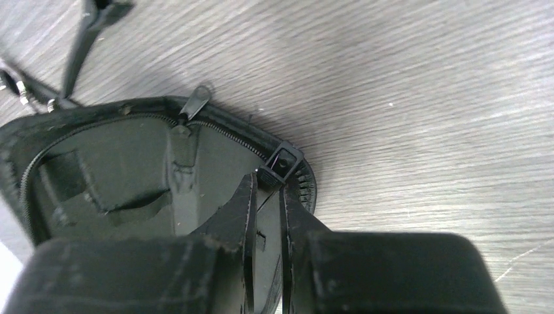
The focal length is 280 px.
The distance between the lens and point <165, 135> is 7.1 inches.
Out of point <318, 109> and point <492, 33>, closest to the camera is point <492, 33>.
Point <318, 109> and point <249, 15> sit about 2.3 inches from each other.
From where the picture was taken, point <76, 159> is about 6.3 inches away.
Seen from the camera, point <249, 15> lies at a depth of 5.5 inches.
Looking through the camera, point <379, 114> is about 5.5 inches away.
